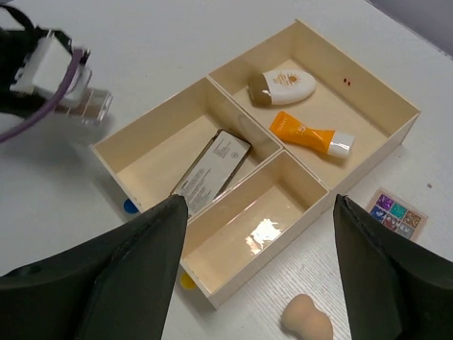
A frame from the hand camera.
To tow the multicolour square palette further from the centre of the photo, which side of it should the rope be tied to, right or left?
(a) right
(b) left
(a) right
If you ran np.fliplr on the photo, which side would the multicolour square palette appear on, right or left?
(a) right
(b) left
(b) left
